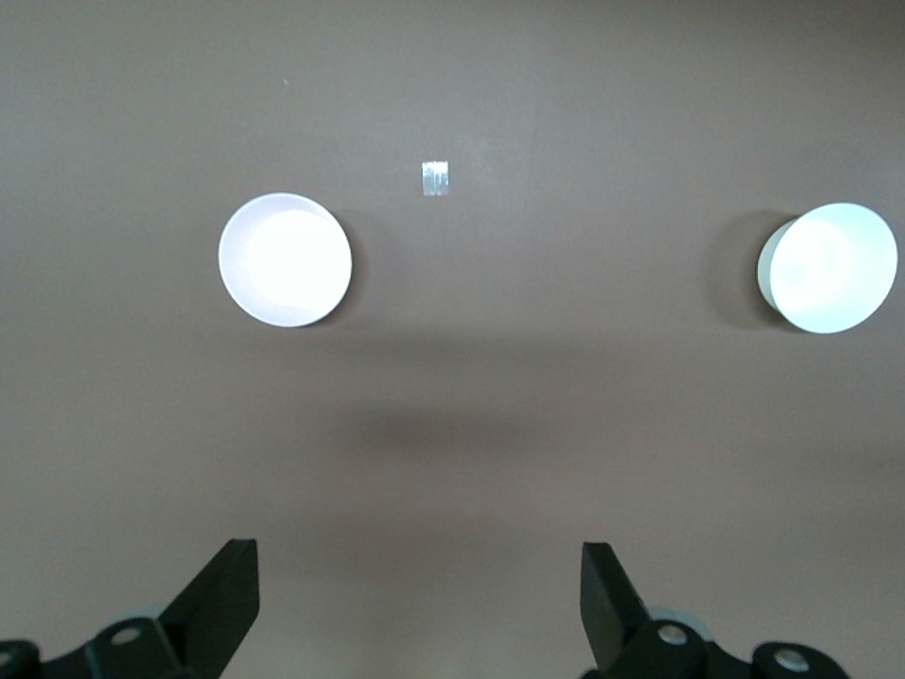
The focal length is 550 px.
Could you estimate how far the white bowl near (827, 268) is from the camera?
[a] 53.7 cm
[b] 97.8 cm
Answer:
[a]
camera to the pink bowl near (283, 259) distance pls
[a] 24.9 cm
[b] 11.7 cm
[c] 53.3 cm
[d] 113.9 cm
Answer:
[c]
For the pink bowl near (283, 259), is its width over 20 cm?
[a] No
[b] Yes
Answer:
[a]
